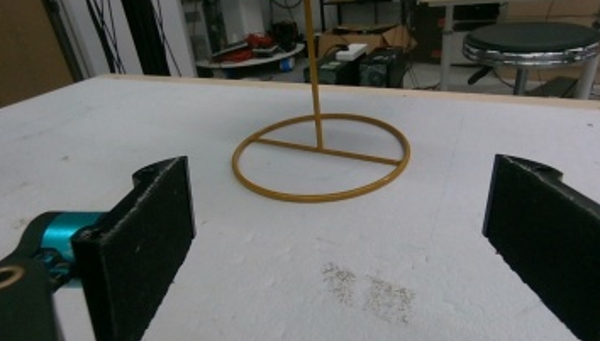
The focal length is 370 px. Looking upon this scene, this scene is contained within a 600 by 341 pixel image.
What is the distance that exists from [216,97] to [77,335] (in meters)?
0.369

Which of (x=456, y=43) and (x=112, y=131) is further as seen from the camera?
(x=456, y=43)

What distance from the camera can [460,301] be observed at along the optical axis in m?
0.185

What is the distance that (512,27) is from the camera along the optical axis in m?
1.019

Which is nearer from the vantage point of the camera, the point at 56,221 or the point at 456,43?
the point at 56,221

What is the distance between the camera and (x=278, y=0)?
3.187m

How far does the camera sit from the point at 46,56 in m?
1.723

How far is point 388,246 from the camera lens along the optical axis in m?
0.224

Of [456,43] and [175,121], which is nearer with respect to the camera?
[175,121]

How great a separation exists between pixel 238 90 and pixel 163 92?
0.123 m

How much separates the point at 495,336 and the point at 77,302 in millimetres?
220

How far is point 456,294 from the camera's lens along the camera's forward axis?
0.619 ft

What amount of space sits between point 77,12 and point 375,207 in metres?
2.003

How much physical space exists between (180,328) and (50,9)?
208.0 cm

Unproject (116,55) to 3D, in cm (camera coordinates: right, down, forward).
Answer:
(-68.9, -43.3, 136.2)

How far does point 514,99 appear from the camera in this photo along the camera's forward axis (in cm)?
39.6

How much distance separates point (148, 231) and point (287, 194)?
0.665 ft

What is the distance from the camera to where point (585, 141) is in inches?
11.98

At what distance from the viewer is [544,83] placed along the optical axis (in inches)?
79.36

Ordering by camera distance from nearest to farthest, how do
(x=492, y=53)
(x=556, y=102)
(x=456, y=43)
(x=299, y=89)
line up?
(x=556, y=102) < (x=299, y=89) < (x=492, y=53) < (x=456, y=43)

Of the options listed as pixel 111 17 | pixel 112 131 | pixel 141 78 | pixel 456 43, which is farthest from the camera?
pixel 456 43

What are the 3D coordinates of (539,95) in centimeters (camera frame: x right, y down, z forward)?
(124.5, -38.8, 189.0)

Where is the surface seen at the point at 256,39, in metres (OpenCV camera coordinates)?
(-0.350, -1.060, 2.956)
